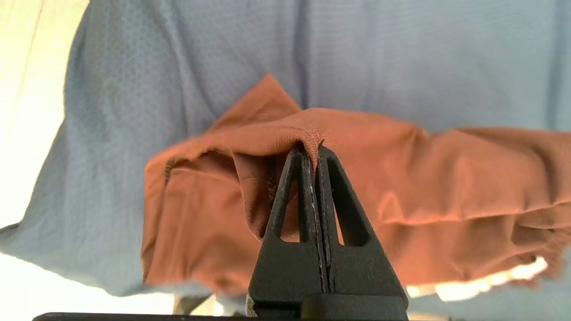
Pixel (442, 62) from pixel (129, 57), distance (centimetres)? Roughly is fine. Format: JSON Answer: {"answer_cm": 38}
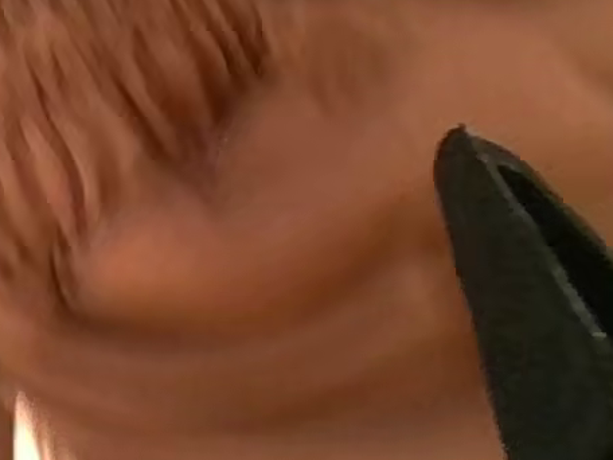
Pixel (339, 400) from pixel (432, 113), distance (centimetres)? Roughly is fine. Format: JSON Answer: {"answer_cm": 7}
